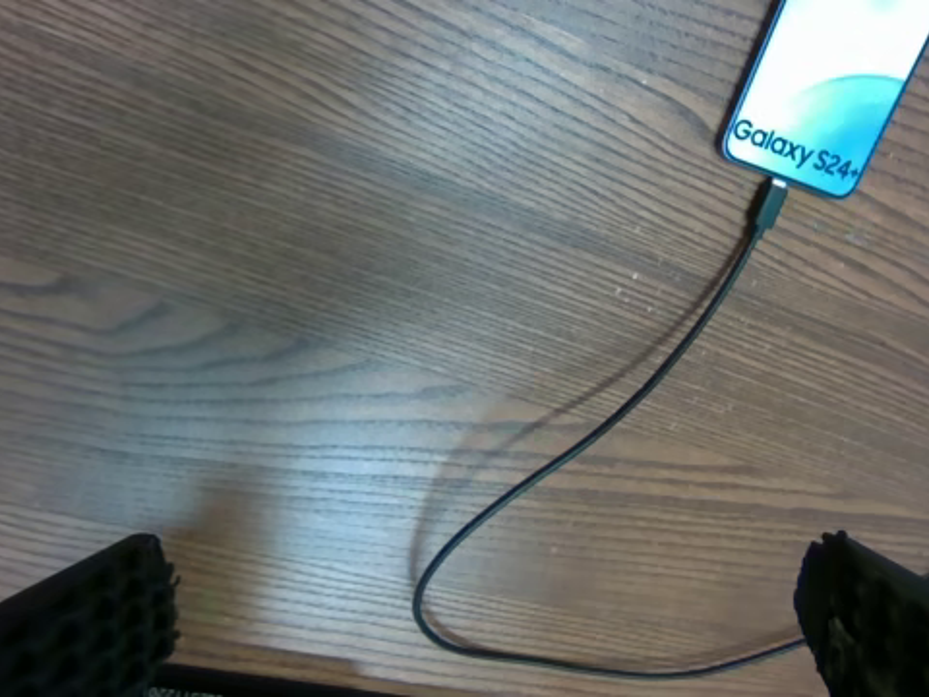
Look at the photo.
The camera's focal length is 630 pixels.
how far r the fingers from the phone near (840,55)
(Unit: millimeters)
290 mm

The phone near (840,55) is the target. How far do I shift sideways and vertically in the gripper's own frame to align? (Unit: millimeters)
161 mm to the right, 68 mm up

